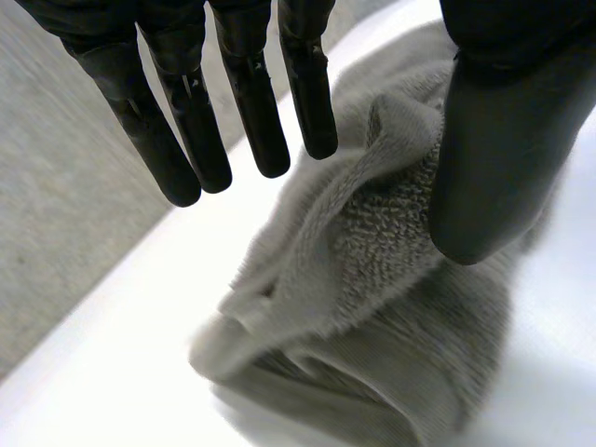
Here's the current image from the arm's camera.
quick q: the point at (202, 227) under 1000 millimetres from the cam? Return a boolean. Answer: True
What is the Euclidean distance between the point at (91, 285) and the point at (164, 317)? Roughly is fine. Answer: 280 millimetres.
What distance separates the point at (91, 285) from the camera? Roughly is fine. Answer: 564 millimetres.
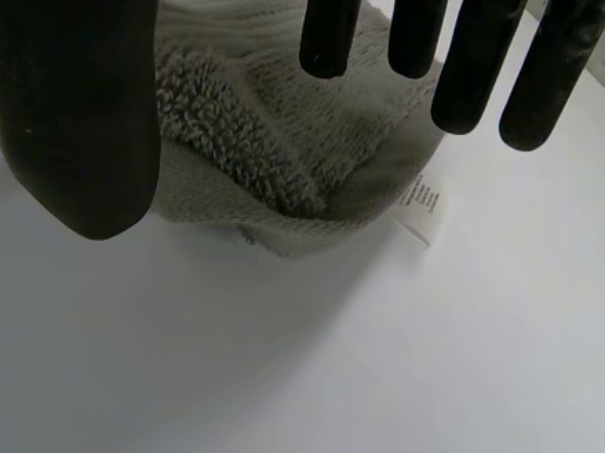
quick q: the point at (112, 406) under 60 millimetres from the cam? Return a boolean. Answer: False
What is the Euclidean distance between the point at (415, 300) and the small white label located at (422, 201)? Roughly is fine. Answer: 51 millimetres.
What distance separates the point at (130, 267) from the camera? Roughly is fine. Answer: 132 millimetres.
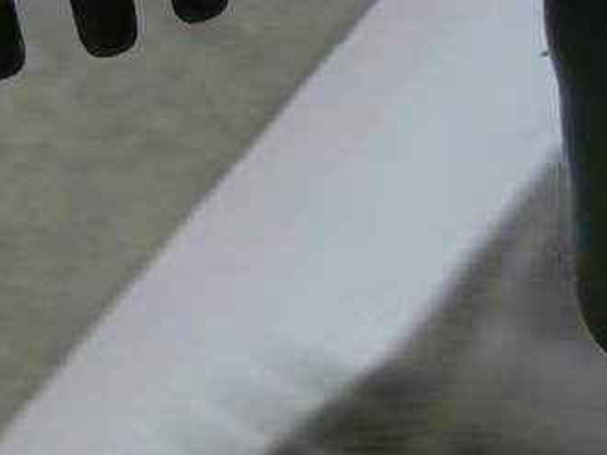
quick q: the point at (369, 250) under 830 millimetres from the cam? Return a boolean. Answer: True
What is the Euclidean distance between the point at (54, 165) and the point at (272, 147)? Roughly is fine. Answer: 169 millimetres.
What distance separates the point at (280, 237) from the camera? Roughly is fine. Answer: 449 millimetres.
